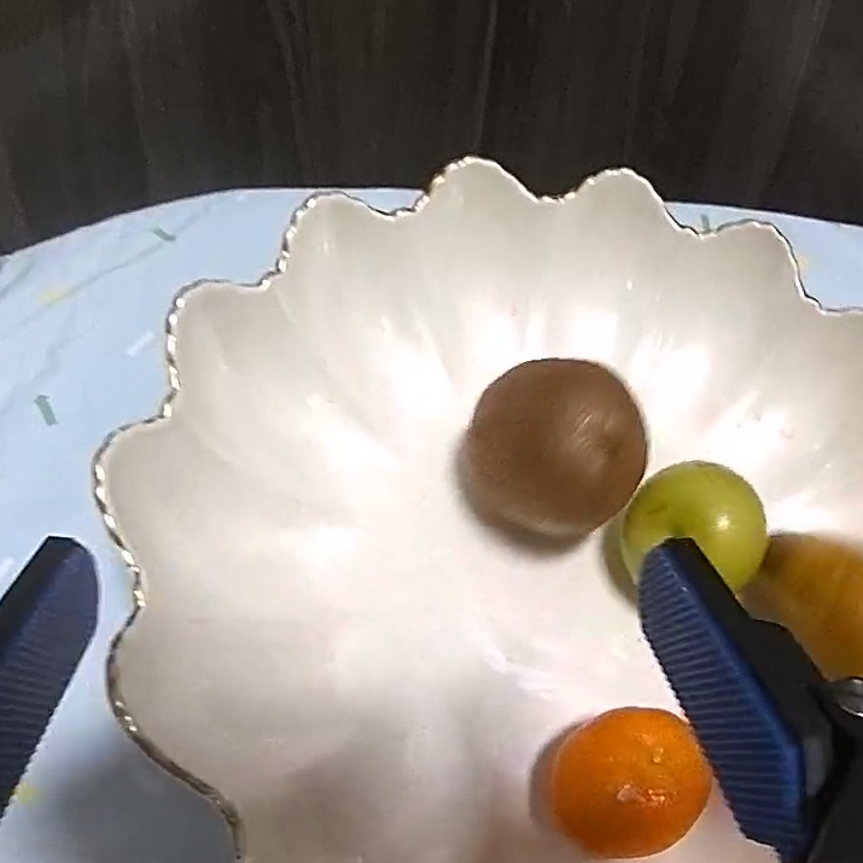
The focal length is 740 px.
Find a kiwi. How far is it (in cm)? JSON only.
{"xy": [554, 445], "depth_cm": 20.8}
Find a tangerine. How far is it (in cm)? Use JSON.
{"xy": [628, 771], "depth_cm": 15.6}
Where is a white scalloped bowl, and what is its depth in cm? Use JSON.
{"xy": [332, 652], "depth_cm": 21.1}
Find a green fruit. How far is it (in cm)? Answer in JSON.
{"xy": [694, 500], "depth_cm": 20.3}
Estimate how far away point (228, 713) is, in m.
0.169
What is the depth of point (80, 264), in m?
0.330
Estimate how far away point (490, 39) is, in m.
0.604
